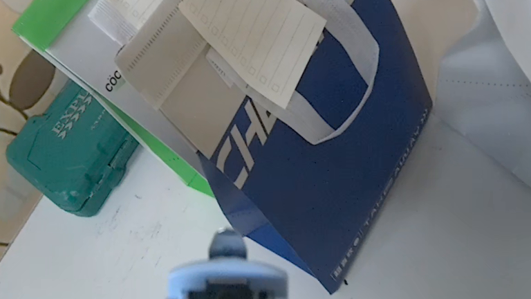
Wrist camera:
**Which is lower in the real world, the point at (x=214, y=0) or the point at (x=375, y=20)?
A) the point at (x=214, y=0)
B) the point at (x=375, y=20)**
B

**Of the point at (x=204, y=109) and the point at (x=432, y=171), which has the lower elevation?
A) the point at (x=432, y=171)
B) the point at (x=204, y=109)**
A

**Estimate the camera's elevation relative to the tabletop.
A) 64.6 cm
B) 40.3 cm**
B

